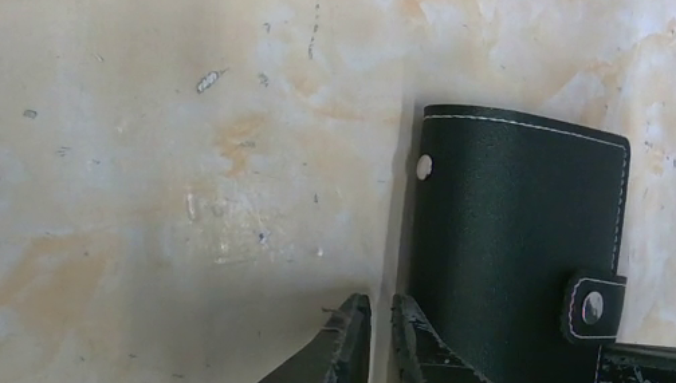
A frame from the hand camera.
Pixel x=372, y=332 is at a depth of 15.6 cm.
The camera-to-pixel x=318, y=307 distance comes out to 14.6 cm.
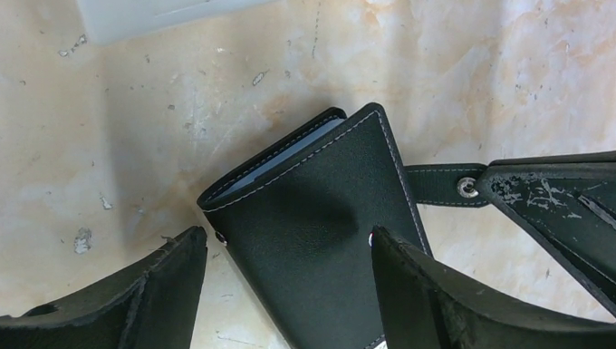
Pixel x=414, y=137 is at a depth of 20.1 cm.
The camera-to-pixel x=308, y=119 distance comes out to 16.6 cm.
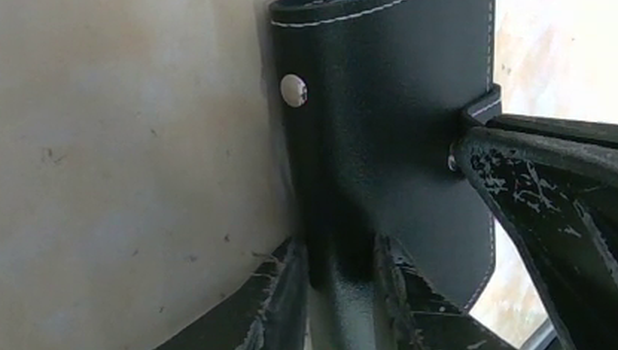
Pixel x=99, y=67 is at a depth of 10.4 cm.
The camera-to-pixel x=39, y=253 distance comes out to 10.5 cm.
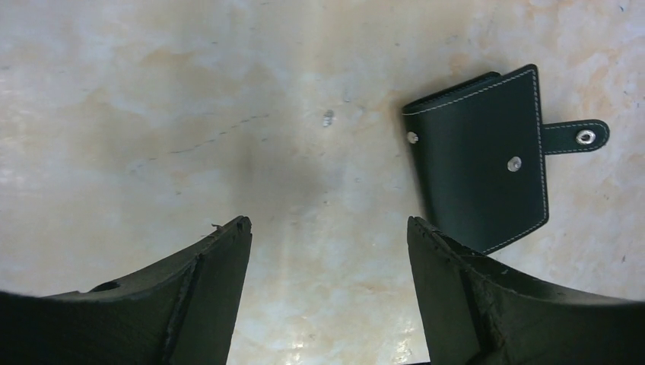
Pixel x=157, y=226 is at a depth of 15.7 cm.
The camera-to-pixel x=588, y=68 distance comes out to 22.8 cm.
